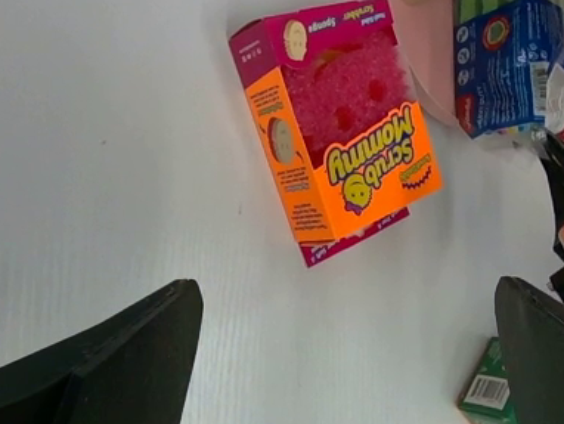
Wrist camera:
- Does point (191,110) lie farther from the camera than point (477,340)? (yes/no)
- No.
- Give me the range from the camera to point (70,42).
- 30.5 cm.
- closer to camera: point (108,293) or point (439,313)?
- Point (108,293).
